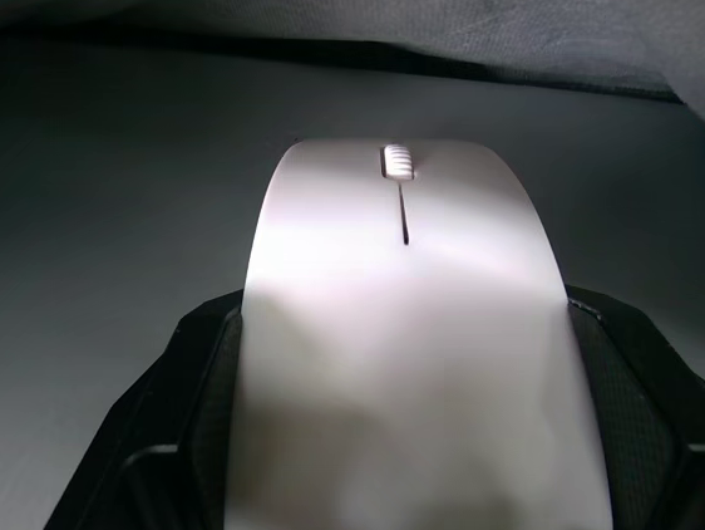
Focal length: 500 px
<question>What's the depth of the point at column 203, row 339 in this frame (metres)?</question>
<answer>0.07m.</answer>
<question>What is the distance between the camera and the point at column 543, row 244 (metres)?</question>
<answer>0.09m.</answer>
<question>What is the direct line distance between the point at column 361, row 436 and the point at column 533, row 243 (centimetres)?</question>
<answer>5cm.</answer>
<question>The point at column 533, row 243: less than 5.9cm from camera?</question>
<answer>No.</answer>
